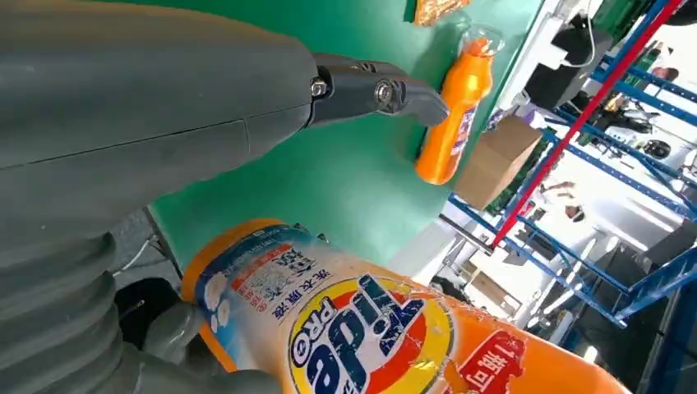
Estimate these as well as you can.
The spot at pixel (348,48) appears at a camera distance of 37.0 centimeters.
